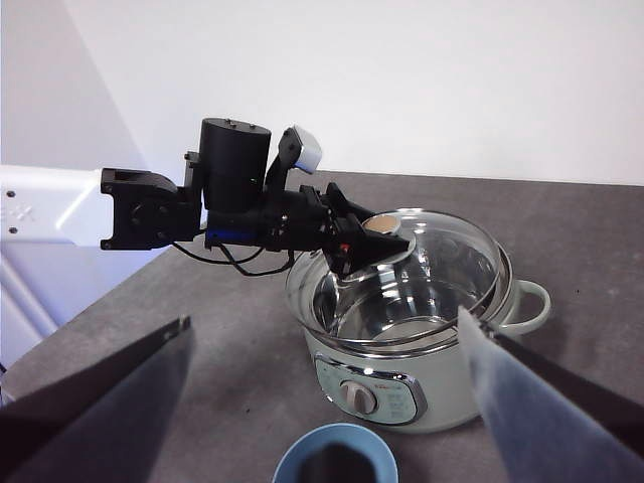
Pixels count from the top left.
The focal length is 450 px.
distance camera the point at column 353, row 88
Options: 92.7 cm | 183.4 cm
92.7 cm
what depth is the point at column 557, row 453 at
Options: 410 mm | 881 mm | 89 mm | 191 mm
89 mm
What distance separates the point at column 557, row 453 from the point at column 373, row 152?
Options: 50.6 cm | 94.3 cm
94.3 cm
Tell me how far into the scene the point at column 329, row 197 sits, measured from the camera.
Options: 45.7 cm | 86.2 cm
45.7 cm
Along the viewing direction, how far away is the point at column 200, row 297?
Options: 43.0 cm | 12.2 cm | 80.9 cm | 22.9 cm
80.9 cm
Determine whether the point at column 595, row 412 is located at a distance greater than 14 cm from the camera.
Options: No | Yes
No
